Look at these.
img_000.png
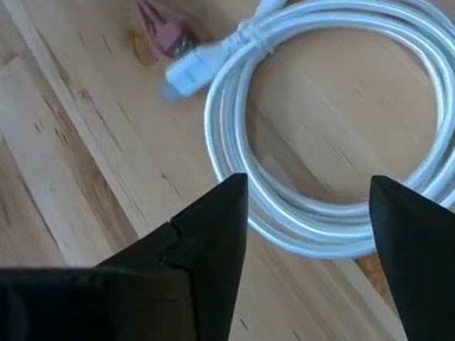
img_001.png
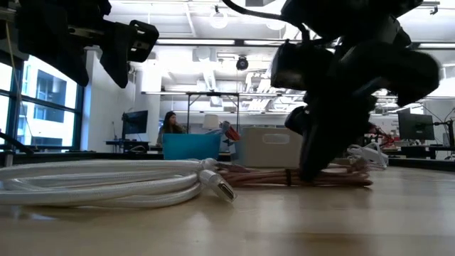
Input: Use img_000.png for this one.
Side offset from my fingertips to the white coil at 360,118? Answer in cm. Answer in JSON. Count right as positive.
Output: {"right_cm": 3.4}
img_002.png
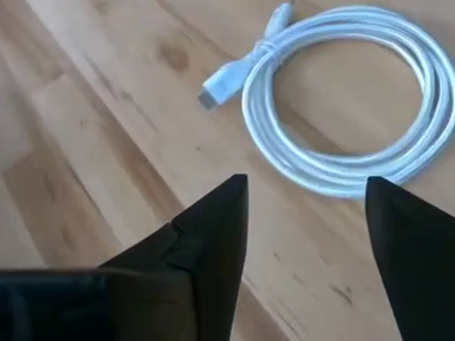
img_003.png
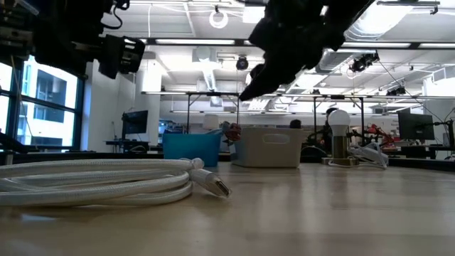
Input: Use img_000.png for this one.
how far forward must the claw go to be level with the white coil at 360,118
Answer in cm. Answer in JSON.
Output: {"estimate_cm": 10.7}
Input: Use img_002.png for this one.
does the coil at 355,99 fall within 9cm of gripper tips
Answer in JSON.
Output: {"estimate": false}
